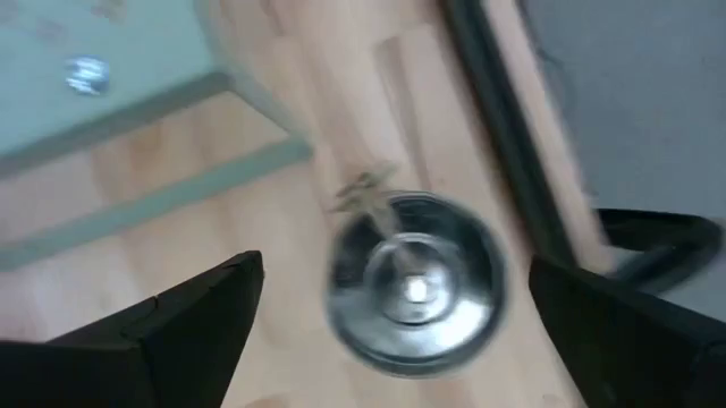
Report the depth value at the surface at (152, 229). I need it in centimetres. The depth is 24.0 centimetres.
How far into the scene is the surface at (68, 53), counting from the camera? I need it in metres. Close to 0.086 metres.
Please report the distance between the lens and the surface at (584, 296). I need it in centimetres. About 8.4 centimetres from the camera.
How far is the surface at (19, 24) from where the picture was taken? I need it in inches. It's about 3.4 inches away.
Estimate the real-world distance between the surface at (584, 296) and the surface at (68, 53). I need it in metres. Straight line: 0.133 metres.
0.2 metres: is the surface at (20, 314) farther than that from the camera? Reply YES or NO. YES
